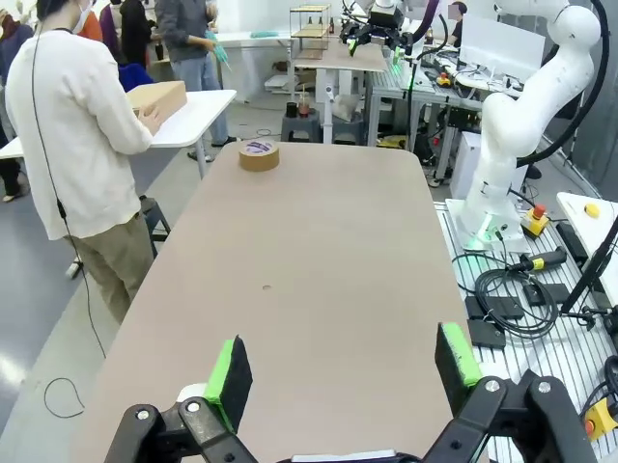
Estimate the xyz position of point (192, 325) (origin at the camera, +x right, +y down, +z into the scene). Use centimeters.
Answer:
(-19.0, 15.2, 55.2)

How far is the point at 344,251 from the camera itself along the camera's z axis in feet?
2.273

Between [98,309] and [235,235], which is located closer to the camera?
[235,235]

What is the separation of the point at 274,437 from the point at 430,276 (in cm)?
40.6

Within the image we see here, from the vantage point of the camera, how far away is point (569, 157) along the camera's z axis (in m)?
2.929

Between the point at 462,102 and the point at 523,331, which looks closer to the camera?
the point at 523,331

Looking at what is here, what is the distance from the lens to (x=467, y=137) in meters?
2.055

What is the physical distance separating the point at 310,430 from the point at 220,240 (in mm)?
429

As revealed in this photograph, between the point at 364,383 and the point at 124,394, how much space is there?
36.5 centimetres

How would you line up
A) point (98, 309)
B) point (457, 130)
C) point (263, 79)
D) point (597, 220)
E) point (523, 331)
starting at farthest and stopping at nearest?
1. point (263, 79)
2. point (457, 130)
3. point (98, 309)
4. point (597, 220)
5. point (523, 331)

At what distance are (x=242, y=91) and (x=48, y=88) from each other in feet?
10.471

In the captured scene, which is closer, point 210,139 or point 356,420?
point 356,420

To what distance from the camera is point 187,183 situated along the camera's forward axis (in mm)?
2538

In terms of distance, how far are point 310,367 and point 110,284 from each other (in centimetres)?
104.7

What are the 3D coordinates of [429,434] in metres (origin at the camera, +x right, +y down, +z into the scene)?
(0.171, 0.277, 0.409)

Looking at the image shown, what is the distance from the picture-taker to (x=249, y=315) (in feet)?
1.874

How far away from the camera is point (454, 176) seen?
229.6cm

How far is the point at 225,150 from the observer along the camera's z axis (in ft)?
3.348

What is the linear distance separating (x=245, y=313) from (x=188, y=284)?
0.431 feet

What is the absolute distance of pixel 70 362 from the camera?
4.479ft

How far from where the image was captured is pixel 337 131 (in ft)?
8.046

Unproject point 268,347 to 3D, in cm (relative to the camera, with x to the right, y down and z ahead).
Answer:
(-5.8, 17.6, 52.5)

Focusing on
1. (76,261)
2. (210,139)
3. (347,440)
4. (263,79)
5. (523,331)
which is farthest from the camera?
(263,79)
